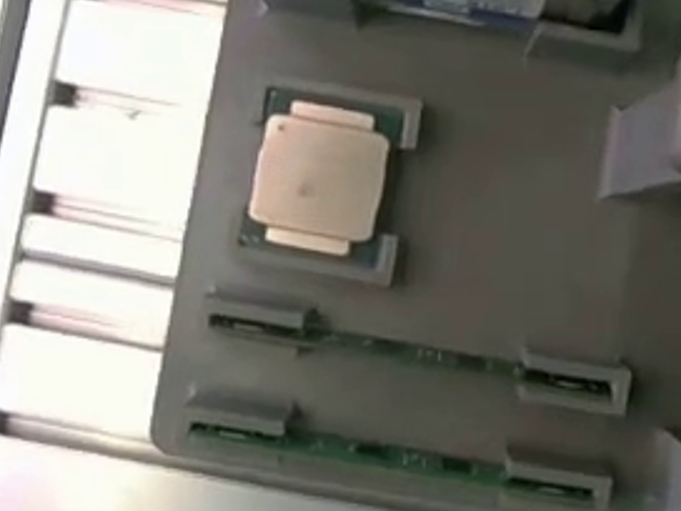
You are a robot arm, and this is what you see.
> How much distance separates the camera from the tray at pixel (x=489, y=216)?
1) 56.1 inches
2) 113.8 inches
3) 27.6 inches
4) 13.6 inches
4) 13.6 inches
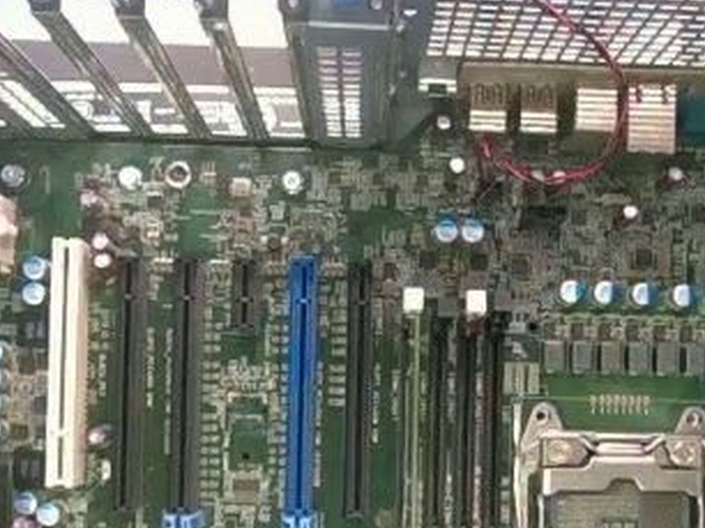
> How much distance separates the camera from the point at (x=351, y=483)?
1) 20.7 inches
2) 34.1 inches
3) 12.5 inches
3) 12.5 inches
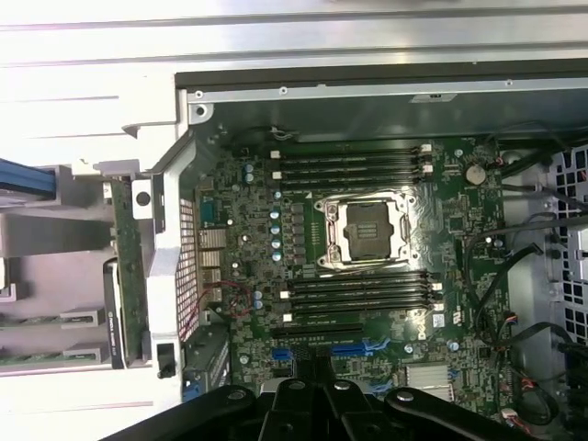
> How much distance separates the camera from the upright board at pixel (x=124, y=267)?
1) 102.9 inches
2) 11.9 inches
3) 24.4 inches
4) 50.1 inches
2) 11.9 inches
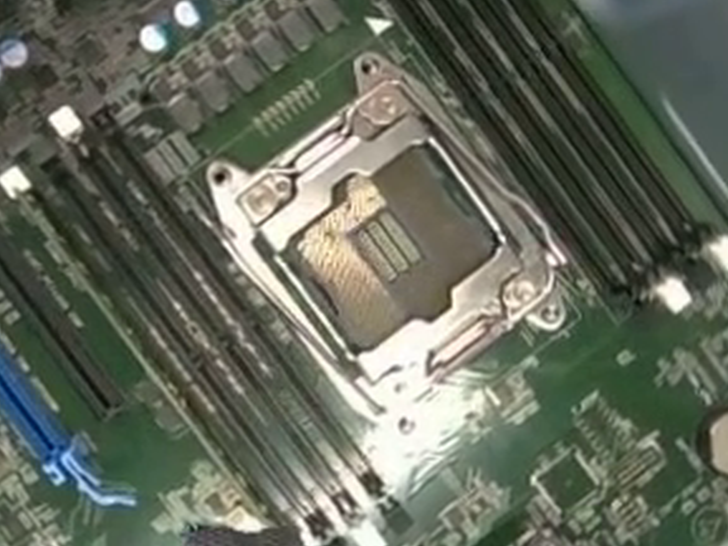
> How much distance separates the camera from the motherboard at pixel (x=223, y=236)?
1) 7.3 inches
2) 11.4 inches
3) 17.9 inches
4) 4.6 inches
2) 11.4 inches
